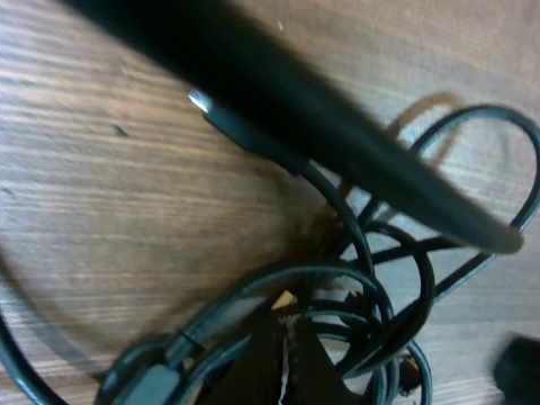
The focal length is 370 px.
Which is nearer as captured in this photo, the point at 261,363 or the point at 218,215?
the point at 261,363

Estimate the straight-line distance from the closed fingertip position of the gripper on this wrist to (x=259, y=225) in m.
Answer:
0.059

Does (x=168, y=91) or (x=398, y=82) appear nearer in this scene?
(x=168, y=91)

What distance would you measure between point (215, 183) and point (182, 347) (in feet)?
0.208

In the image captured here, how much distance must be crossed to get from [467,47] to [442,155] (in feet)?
0.162

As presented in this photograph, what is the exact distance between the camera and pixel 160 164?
12.7cm

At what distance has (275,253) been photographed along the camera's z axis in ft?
0.508

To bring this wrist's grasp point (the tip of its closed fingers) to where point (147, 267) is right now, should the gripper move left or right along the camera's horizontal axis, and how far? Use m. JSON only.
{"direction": "left", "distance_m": 0.049}

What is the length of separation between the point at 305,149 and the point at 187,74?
0.050m

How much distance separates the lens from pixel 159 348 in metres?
0.145

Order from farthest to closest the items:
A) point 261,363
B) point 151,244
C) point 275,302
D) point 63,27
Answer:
point 275,302
point 151,244
point 63,27
point 261,363

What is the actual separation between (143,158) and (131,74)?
0.026m

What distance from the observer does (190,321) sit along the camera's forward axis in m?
0.147

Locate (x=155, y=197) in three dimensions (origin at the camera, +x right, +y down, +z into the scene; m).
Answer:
(-0.040, -0.002, 0.130)

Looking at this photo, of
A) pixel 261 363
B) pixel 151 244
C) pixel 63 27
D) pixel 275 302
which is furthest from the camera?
pixel 275 302

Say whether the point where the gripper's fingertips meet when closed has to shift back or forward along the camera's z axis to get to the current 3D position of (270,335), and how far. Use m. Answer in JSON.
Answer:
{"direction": "back", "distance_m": 0.017}

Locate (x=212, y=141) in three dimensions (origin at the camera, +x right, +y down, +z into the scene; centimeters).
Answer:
(-2.0, -2.2, 13.0)

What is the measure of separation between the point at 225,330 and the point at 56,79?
11.1 cm

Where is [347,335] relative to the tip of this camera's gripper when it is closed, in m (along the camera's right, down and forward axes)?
(0.028, 0.021, 0.054)

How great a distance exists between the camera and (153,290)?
0.140 metres

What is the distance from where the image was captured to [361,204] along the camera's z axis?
0.161m

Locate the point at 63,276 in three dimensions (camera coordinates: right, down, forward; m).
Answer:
(-0.070, 0.025, 0.126)

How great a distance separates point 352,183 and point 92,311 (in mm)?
112

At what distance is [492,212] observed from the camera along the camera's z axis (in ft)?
0.657

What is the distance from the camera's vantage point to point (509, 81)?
174mm

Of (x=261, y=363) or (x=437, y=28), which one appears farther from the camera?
(x=437, y=28)

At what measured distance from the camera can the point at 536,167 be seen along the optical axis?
20.3 centimetres
